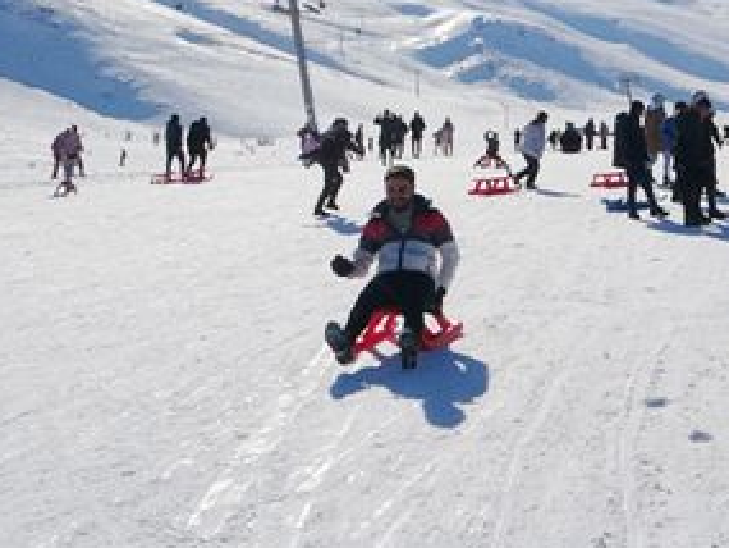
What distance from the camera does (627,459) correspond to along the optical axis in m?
5.14

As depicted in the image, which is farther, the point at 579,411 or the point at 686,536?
the point at 579,411

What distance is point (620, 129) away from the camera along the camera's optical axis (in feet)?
48.3

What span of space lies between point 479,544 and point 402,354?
2.84m

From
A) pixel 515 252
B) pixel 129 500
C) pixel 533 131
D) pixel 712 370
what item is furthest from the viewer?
pixel 533 131

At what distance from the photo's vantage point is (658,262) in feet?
35.7

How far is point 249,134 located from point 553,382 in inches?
2943

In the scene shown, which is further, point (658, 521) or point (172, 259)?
point (172, 259)

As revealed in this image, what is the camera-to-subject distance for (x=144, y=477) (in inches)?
212

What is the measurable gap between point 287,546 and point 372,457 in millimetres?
1084

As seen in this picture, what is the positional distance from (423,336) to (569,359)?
1.04m

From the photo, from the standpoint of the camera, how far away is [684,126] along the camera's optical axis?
13466mm

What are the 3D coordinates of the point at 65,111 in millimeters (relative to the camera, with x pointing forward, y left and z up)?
(80551, 21011, 11630)

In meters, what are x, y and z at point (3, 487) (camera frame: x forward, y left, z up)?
(5.41, 1.66, -0.99)

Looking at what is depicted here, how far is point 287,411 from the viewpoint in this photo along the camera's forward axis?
250 inches

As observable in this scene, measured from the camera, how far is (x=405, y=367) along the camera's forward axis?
23.5 ft

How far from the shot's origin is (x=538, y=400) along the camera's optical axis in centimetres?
623

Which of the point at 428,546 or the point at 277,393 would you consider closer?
the point at 428,546

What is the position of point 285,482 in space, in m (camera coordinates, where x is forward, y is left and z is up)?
(5.20, 0.36, -0.97)

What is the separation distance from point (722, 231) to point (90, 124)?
228 ft

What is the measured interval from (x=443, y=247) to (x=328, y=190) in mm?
9061

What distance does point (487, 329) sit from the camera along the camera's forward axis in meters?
8.24

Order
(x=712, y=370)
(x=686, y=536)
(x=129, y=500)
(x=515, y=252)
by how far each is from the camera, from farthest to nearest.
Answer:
(x=515, y=252)
(x=712, y=370)
(x=129, y=500)
(x=686, y=536)
